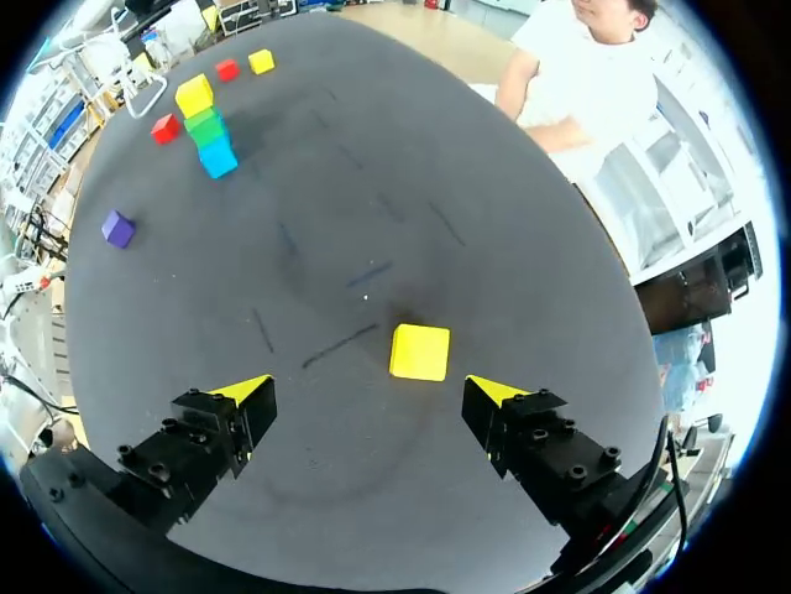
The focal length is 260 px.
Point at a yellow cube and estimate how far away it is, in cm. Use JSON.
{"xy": [418, 358], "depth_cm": 14.1}
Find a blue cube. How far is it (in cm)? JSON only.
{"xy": [218, 157], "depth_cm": 19.1}
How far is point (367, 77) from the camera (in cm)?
25.9
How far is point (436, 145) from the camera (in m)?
0.223
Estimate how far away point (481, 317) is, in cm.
17.9
